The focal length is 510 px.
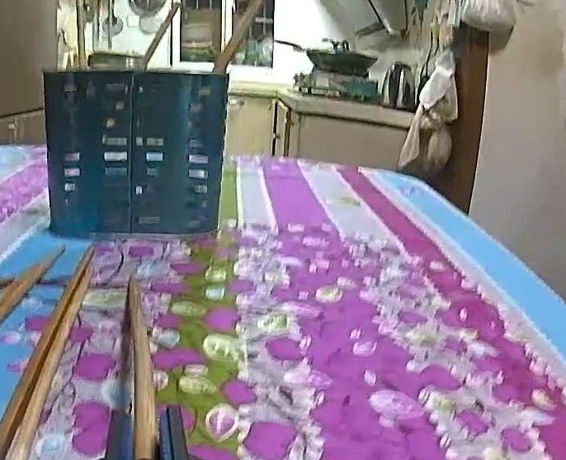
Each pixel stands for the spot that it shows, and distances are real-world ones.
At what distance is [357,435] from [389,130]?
1724mm

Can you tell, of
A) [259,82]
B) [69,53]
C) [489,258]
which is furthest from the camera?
[259,82]

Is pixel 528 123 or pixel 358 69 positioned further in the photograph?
pixel 358 69

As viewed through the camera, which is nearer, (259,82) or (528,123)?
(528,123)

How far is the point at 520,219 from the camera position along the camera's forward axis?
1.655m

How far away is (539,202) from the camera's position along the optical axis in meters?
1.645

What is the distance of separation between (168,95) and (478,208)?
145.9 cm

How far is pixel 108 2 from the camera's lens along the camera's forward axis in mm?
3329

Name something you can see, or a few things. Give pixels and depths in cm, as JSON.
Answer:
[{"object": "dark blue perforated utensil holder", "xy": [134, 153], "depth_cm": 38.5}]

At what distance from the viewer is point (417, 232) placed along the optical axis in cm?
53.8

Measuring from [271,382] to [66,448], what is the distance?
0.106 metres

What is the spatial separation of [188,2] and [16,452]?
3882mm

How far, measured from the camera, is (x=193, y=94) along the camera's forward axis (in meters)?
0.382

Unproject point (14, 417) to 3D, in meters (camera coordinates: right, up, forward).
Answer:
(-0.112, -0.079, 0.181)

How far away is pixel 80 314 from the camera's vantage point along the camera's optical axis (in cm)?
28.0

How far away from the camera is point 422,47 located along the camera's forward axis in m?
2.085

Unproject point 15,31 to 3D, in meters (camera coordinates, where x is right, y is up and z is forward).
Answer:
(-0.633, 0.529, 1.085)

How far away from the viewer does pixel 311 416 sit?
223 millimetres
